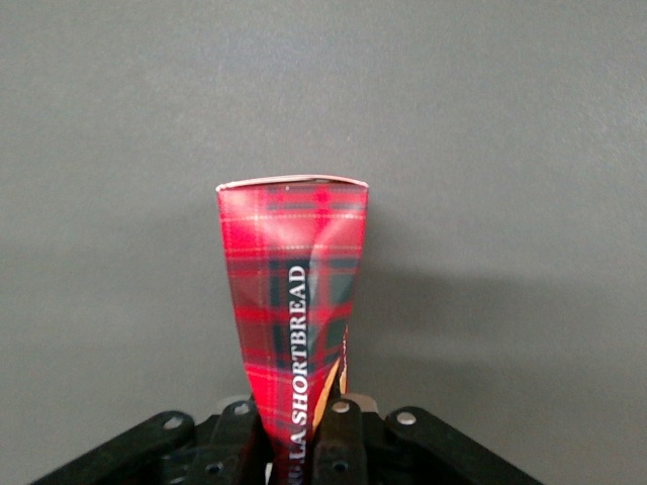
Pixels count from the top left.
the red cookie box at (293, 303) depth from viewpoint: 10cm
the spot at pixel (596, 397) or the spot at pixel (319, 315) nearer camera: the spot at pixel (319, 315)
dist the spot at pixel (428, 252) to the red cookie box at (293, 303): 13cm
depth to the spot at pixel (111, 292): 22cm
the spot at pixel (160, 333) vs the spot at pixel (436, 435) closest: the spot at pixel (436, 435)
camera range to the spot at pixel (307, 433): 10cm
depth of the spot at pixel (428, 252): 22cm
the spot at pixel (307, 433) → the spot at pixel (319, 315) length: 3cm
